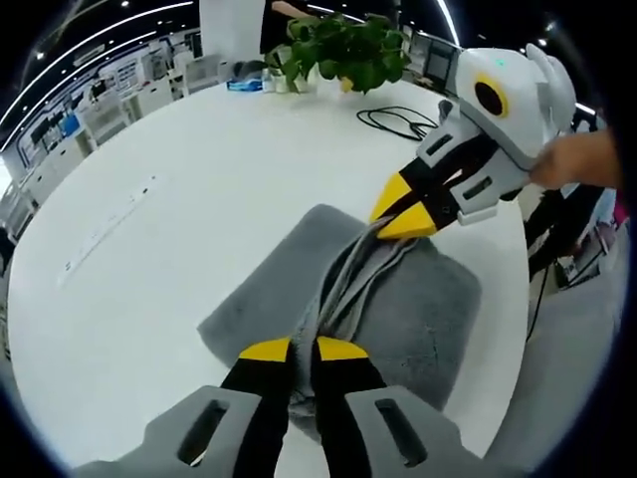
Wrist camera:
What's the z-distance of the grey towel at pixel <418, 309> from the camera? -> 16 cm.
How far does the camera sit from the table at pixel <199, 199>? -> 25 cm, roughly.
Which object has the greater depth, the surface at <374, 237> or the surface at <295, 140>? -> The surface at <295, 140> is deeper.
Say the depth of the surface at <377, 333>. -> It's about 15 cm away.
